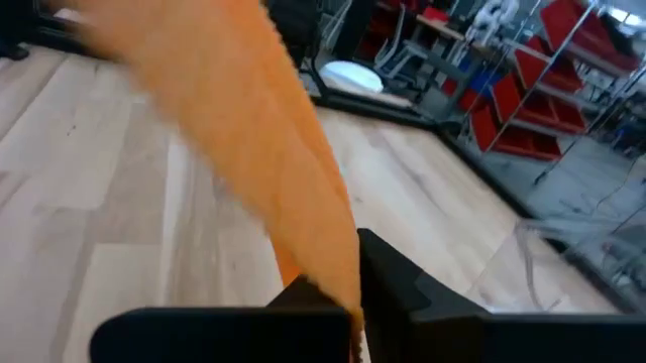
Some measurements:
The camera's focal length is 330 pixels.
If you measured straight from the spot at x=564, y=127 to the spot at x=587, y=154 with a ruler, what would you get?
94 centimeters
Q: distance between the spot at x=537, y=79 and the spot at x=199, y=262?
302 centimeters
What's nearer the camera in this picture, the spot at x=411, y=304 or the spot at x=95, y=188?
The spot at x=411, y=304
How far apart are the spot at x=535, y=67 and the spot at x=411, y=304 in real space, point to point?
313 centimeters
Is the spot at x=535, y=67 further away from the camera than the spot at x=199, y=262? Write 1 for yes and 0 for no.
1
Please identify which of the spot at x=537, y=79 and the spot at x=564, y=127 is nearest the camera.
The spot at x=537, y=79
